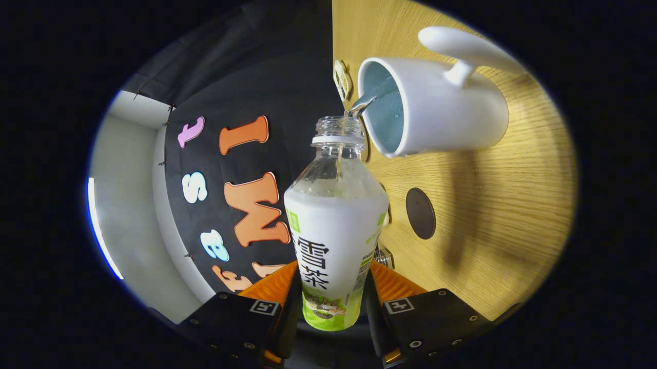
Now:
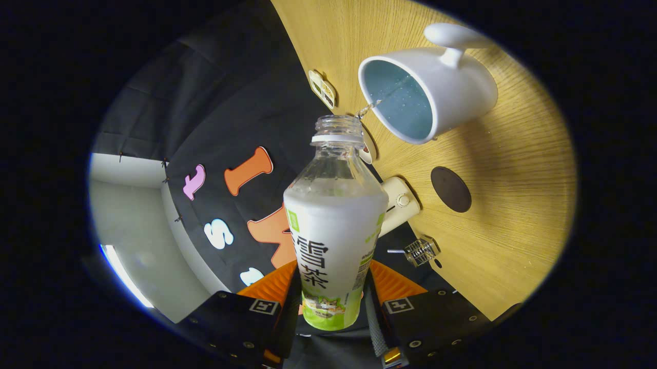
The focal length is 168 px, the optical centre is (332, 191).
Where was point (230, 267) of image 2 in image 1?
[194, 224]
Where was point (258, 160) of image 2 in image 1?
[256, 128]
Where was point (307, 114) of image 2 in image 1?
[318, 99]
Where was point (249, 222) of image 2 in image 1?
[227, 184]
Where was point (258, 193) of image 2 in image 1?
[245, 158]
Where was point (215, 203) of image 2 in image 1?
[202, 157]
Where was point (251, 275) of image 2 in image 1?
[212, 238]
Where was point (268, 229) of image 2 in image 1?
[242, 196]
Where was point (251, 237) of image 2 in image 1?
[224, 199]
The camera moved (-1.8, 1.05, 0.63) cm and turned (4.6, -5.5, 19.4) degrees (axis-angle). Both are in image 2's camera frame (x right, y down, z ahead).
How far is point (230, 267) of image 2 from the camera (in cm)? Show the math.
Match in image 1: (194, 224)
Lens distortion: too large to triangulate
Estimated depth ≈ 80.7 cm
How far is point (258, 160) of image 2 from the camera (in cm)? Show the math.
Match in image 1: (256, 128)
Lens distortion: too large to triangulate
Estimated depth ≈ 74.4 cm
